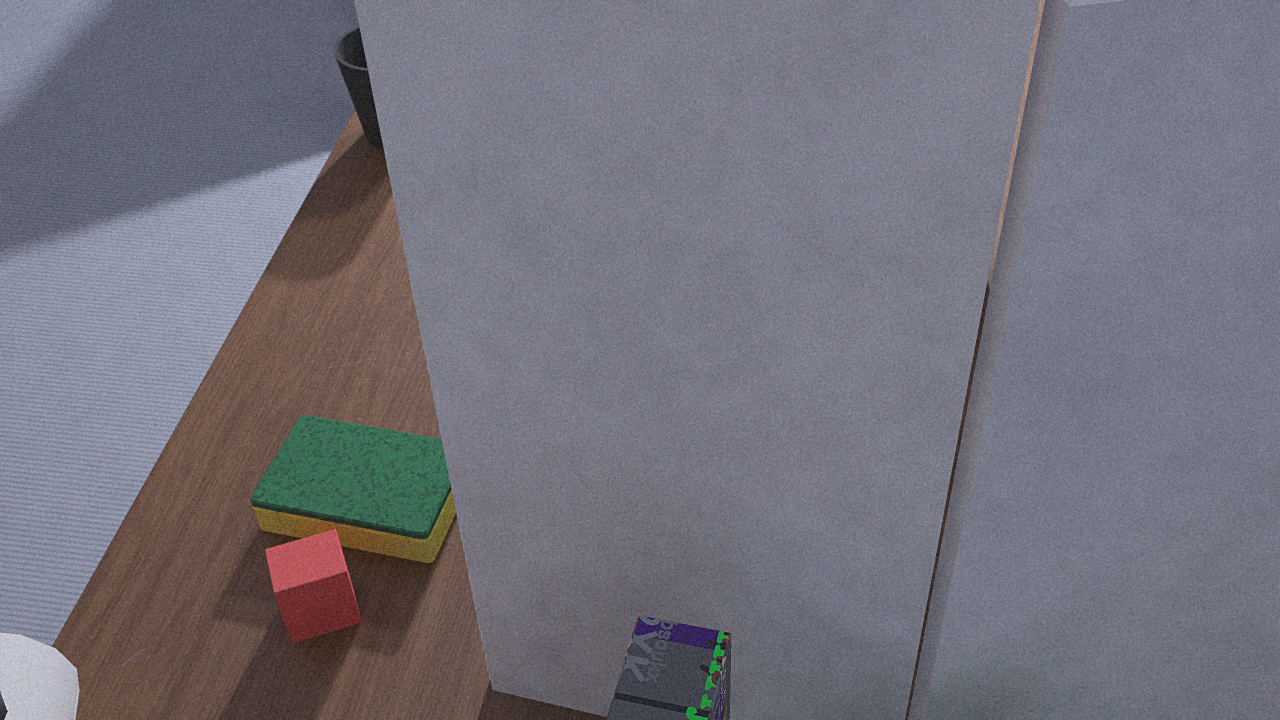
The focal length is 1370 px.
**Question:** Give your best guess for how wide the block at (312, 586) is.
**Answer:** Approximately 3.8 centimetres

